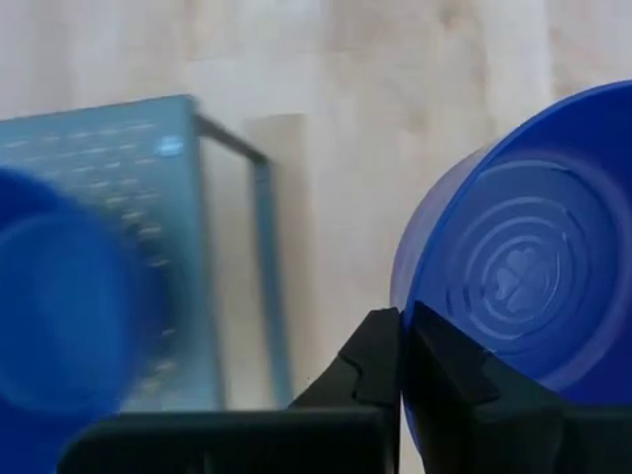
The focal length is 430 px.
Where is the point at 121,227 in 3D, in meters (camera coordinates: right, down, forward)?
(-0.090, -0.005, 0.208)

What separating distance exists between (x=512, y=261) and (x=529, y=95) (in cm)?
23.0

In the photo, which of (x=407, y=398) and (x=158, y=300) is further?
(x=158, y=300)

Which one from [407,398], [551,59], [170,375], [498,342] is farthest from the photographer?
[551,59]

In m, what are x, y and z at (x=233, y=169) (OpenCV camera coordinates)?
(-0.063, -0.053, 0.341)

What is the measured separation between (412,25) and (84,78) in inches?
10.51

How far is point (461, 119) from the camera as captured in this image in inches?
12.37

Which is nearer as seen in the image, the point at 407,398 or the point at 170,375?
the point at 407,398

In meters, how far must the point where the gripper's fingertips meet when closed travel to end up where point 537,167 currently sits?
0.066

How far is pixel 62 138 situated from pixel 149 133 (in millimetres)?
44

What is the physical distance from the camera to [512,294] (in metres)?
0.135

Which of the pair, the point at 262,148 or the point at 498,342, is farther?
the point at 262,148

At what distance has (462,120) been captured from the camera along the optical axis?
12.36 inches

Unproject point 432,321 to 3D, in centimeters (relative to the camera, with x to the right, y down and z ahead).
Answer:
(2.5, 1.8, 8.9)

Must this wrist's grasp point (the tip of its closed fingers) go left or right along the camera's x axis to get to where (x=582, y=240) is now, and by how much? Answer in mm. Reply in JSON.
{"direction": "right", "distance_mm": 66}

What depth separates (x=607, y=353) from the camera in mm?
135

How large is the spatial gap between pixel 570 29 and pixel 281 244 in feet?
0.895

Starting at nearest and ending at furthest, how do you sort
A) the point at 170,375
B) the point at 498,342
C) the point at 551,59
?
the point at 498,342 → the point at 170,375 → the point at 551,59

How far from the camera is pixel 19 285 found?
204mm

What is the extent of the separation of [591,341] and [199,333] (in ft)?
0.511

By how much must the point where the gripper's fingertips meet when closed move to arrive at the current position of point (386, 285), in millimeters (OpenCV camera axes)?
(34, 16, 211)

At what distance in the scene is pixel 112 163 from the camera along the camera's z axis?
21.0 centimetres

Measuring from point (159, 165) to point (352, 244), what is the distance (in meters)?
0.160

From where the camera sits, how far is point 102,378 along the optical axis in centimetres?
19.7

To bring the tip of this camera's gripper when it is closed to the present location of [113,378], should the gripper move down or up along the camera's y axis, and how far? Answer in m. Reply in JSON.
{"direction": "down", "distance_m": 0.042}

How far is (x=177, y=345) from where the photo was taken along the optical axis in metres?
0.194

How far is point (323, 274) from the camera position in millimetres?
327
